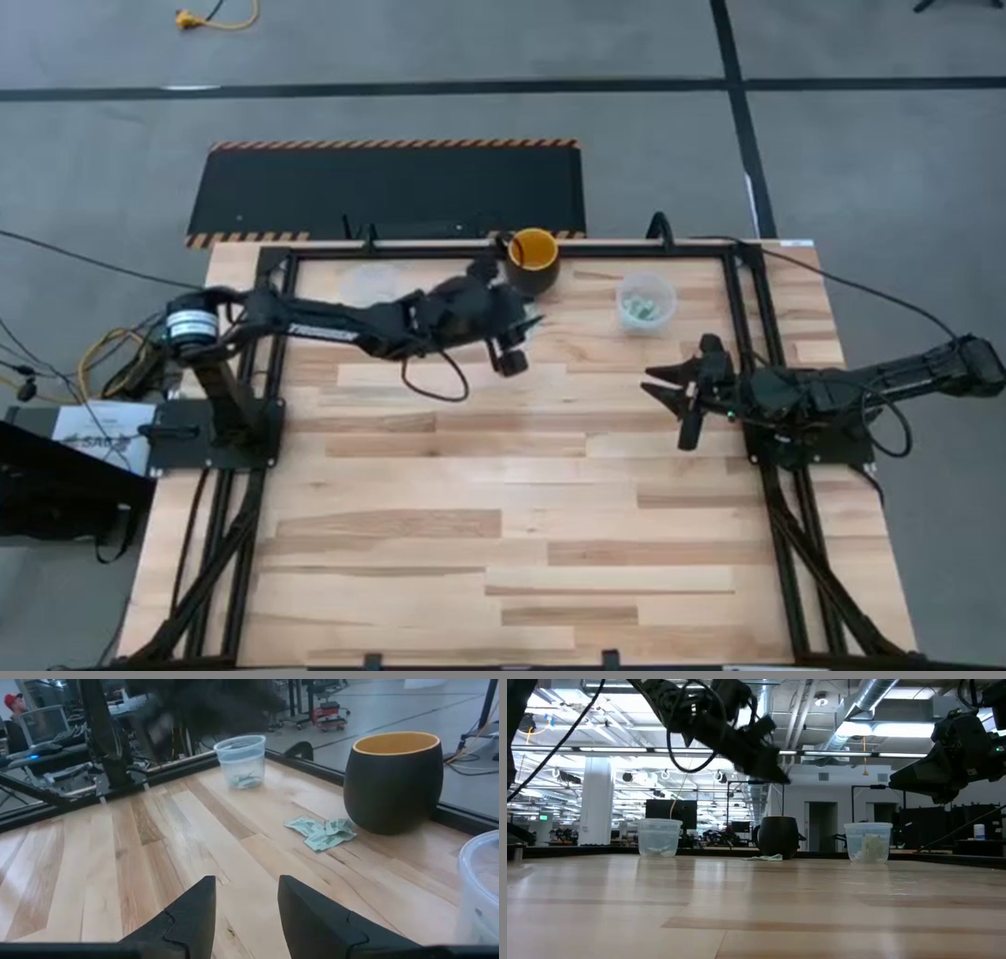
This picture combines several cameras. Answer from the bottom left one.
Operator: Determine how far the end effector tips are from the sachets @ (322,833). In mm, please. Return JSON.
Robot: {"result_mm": 304}
